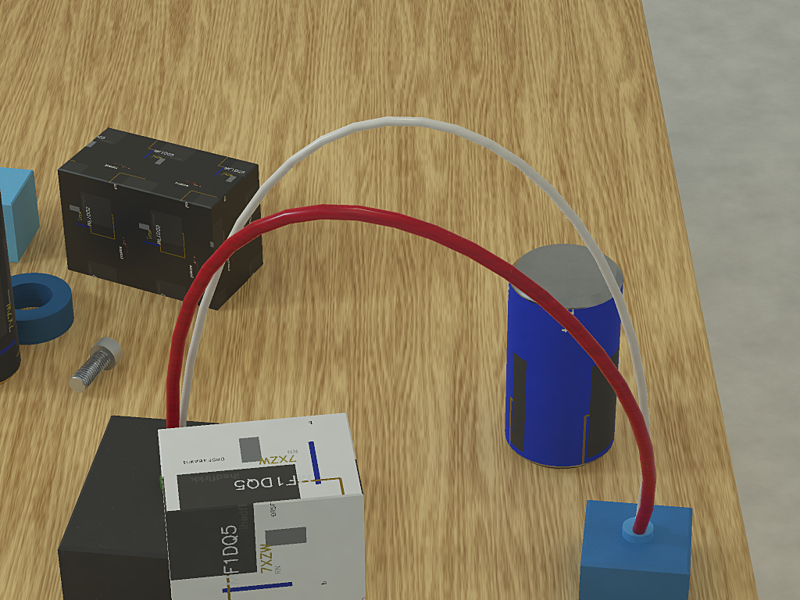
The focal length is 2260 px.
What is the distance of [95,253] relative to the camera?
151.2cm

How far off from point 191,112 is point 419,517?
0.516 m

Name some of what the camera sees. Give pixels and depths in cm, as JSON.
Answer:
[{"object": "bolt", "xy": [97, 363], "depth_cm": 141.6}]

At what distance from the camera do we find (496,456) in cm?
135.7

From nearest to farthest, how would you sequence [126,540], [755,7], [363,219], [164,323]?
[363,219] → [126,540] → [164,323] → [755,7]

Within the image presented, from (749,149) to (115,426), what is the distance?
69.61 inches

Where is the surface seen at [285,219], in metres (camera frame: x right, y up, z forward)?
(-0.055, 0.038, 1.087)

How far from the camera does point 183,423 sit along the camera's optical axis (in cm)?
124.5

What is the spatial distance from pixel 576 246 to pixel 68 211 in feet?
1.216

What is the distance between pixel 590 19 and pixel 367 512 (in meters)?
0.658

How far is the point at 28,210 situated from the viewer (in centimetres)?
154.9

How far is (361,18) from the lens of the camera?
1845mm

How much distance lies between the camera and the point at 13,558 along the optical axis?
4.204 ft

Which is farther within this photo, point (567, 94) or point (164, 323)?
point (567, 94)

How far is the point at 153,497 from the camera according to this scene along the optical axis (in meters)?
1.262

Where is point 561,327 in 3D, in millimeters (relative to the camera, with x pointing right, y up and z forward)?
(92, -16, 1285)

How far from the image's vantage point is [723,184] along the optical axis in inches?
113.20

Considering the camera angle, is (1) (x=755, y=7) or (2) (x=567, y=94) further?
(1) (x=755, y=7)
